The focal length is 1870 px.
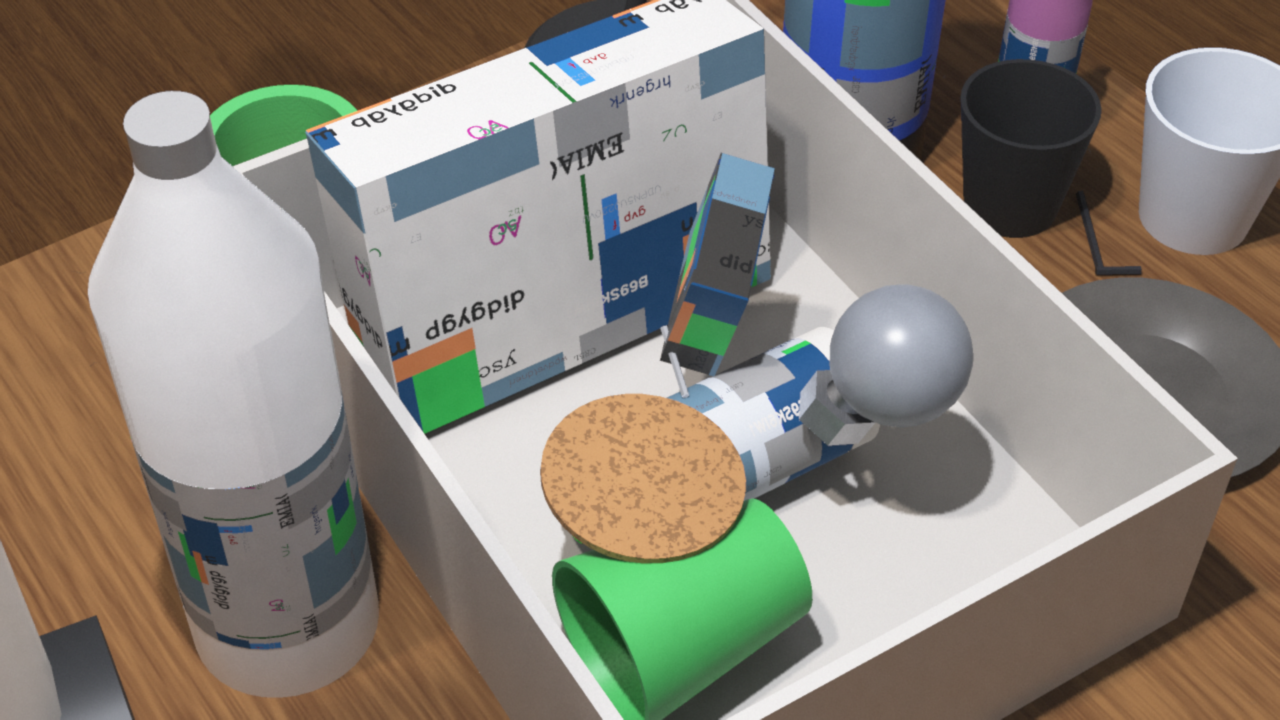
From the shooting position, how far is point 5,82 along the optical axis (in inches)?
86.42

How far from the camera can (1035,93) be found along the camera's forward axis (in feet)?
3.50

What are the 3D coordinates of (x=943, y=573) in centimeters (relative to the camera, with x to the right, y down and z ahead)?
(14.8, 10.4, 90.8)

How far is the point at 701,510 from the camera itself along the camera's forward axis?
2.723 feet

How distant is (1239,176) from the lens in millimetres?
1003

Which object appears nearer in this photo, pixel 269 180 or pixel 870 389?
pixel 870 389

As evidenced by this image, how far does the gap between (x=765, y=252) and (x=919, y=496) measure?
0.545 ft

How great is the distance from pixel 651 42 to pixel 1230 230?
35.6 centimetres

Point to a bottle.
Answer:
(235,409)

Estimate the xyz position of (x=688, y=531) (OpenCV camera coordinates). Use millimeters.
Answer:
(21, 75, 822)

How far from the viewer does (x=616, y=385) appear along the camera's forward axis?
0.99 meters

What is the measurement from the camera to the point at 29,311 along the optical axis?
1029 mm

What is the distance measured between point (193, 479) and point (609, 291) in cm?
29.0

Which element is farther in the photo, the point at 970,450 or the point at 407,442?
the point at 970,450

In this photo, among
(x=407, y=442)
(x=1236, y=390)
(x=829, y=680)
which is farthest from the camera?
(x=1236, y=390)

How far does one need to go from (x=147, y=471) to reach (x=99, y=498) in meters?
0.19

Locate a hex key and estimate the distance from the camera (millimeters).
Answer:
(1095,247), 1059 millimeters

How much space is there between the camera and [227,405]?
713 millimetres

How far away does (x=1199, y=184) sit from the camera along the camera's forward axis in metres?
1.01
